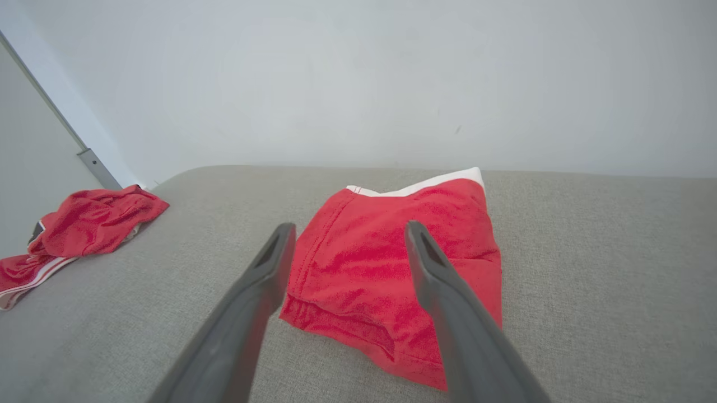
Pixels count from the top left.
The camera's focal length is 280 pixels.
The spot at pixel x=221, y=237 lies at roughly 34 cm from the camera.
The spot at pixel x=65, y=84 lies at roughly 80 cm from the camera.
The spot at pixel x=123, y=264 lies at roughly 34 cm from the camera.
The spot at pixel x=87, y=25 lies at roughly 65 cm from the camera.
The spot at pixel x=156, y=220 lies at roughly 41 cm from the camera.
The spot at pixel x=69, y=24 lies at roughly 67 cm from the camera.
